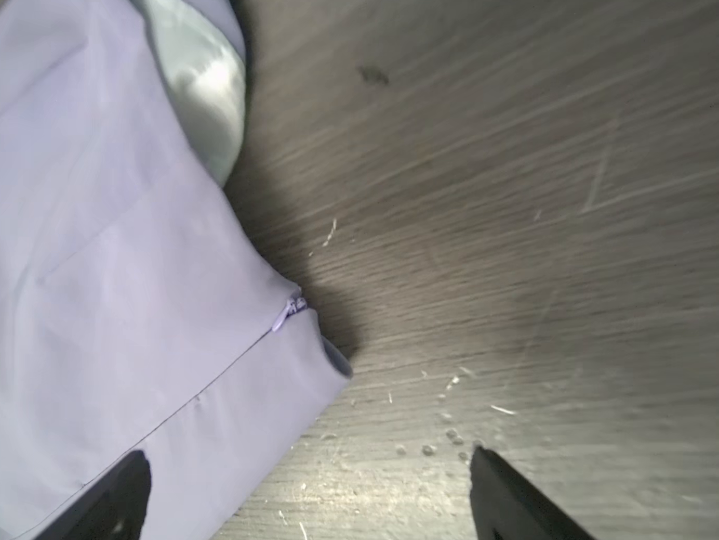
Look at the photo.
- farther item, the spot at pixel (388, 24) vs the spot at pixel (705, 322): The spot at pixel (388, 24)
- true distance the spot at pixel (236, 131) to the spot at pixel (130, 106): 49 millimetres
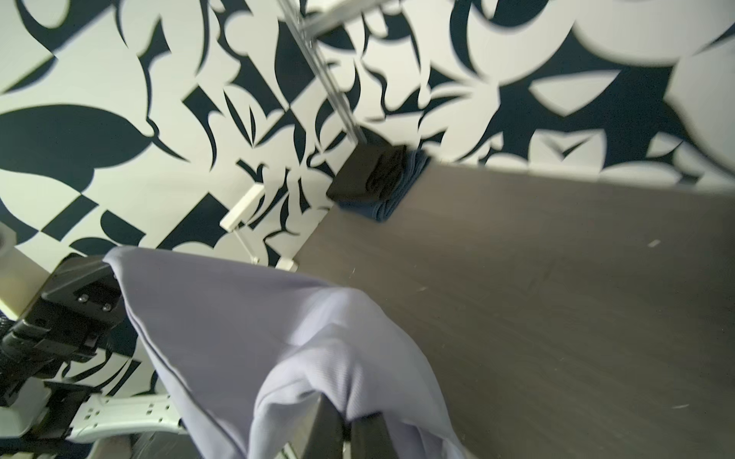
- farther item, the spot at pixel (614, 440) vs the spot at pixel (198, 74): The spot at pixel (198, 74)
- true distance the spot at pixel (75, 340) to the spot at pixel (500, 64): 721 millimetres
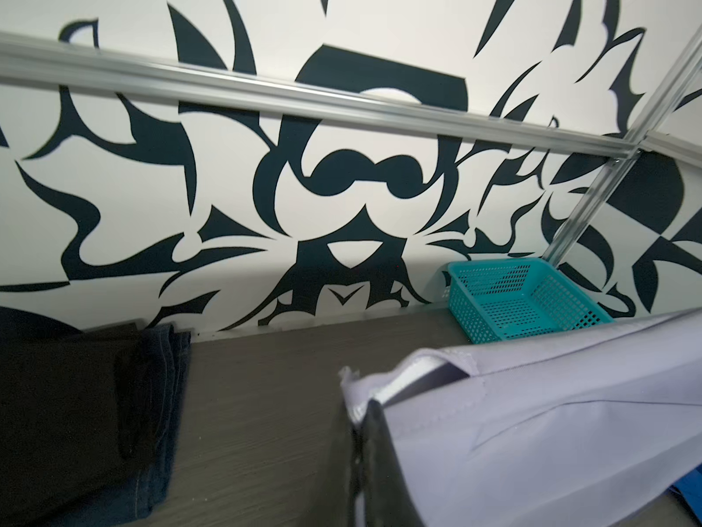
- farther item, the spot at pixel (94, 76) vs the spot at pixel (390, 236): The spot at pixel (390, 236)
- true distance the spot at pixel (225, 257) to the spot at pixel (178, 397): 211 millimetres
